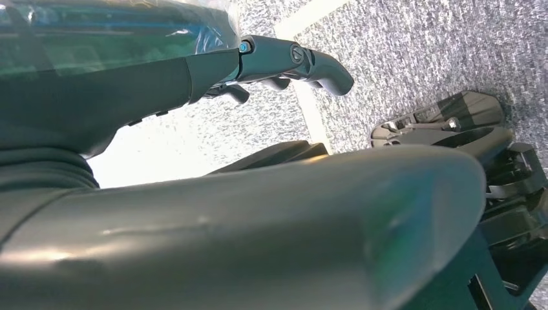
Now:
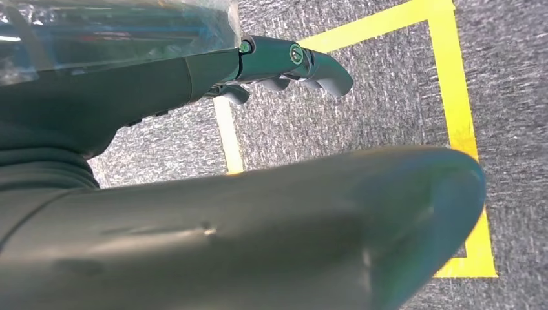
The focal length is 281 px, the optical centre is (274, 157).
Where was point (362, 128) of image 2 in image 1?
[465, 53]
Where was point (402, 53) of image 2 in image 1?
out of view
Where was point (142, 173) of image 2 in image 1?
[229, 140]
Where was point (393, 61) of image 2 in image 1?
out of view
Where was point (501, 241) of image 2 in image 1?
out of view
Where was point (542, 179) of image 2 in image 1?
out of view
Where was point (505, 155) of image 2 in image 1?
out of view
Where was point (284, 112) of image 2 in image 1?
[362, 53]
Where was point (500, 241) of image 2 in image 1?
out of view
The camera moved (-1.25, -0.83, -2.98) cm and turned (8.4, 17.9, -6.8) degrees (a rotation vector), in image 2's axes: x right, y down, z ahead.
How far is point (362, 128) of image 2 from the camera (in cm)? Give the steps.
In image 1: (465, 53)
Lens distortion: small
Corrected for the turn = (465, 53) rotated by (-8.4, -17.9, 6.8) degrees = (359, 123)
Shift in y = 123 - 128 = -5 px, too small to triangulate
Estimated depth ~ 58.8 cm
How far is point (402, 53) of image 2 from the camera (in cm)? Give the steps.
In image 1: out of view, so can't triangulate
Estimated depth ~ 54.6 cm
